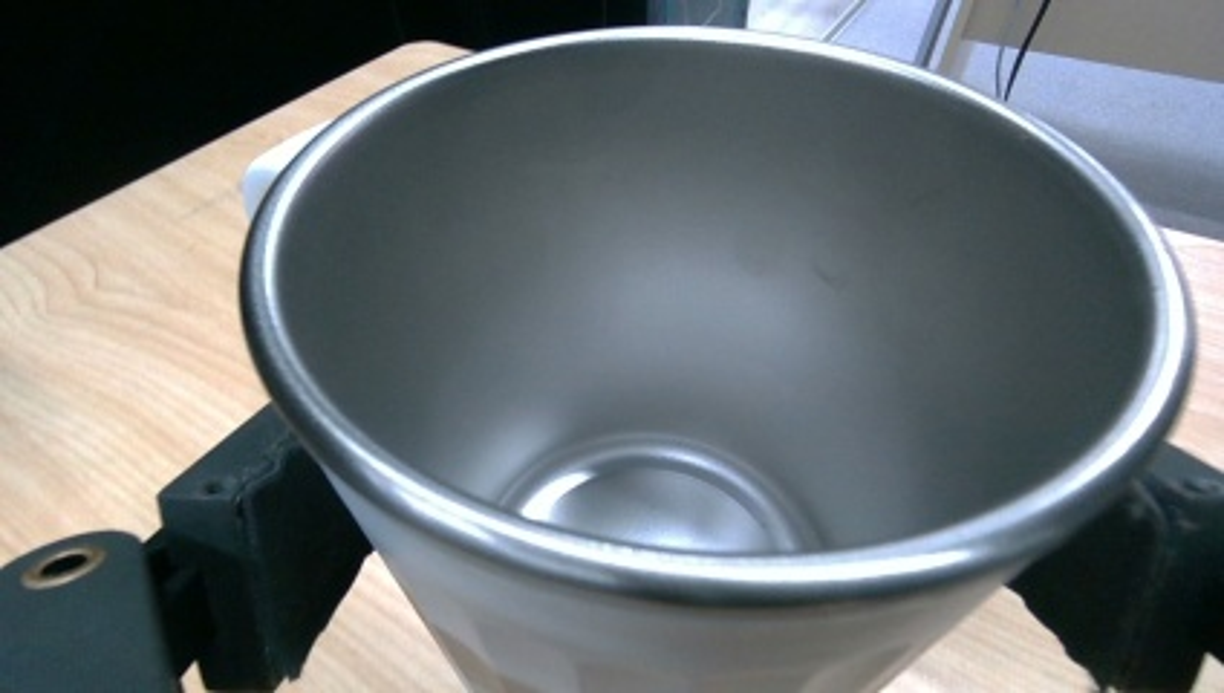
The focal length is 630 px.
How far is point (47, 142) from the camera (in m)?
0.841
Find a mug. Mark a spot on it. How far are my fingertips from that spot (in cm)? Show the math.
Where the fingertips would meet: pixel (660, 382), depth ≈ 11.2 cm
Mug: pixel (694, 290), depth ≈ 11.4 cm
Forward = object depth − fingertip depth = 11.4 − 11.2 = 0.2 cm
Right of the fingertips ≈ 0.6 cm
Down from the fingertips ≈ -1.7 cm
Total distance = √(forward² + right² + down²) = √(0.2² + 0.6² + (-1.7)²) = 1.8 cm
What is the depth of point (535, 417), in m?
0.123
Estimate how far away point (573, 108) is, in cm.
9.4
